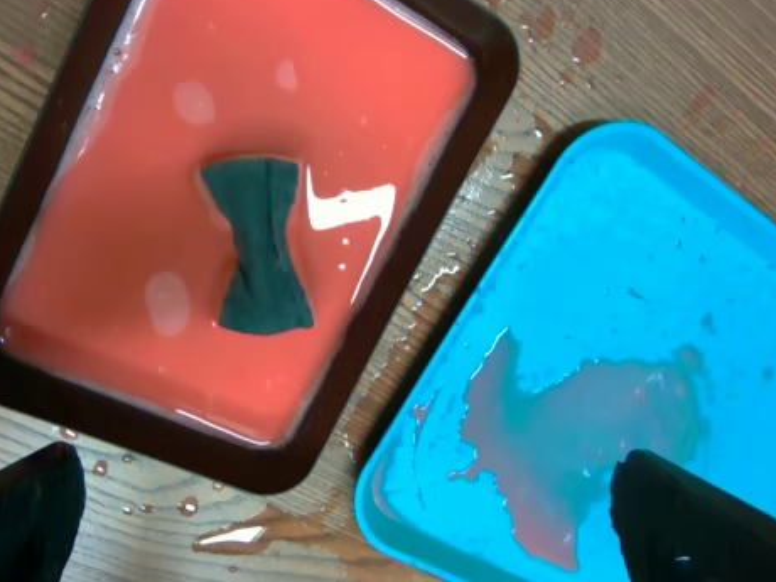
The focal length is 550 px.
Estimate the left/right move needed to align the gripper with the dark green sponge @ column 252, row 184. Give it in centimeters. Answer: Left 4.6 centimeters.
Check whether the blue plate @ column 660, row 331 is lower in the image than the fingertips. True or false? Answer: False.
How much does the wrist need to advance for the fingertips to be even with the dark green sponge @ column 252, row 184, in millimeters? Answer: About 186 millimeters.
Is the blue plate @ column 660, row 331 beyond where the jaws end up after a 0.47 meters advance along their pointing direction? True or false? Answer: False.
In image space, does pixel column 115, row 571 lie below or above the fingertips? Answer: Below.
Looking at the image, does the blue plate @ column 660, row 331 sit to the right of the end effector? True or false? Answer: True.
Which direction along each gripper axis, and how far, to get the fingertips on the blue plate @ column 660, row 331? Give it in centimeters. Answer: Right 20.6 centimeters, down 11.7 centimeters, forward 23.8 centimeters.
